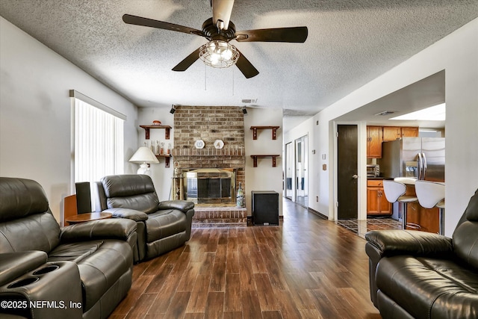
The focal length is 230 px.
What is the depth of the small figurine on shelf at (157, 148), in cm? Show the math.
Edge pixels: (157, 140), (157, 155)
Actual size ≈ 31.1 cm
Size in the image = 155 - 140 = 15 px
Distance = focal length · actual size / size in the image = 230 · 31.1 / 15 = 476.9 cm
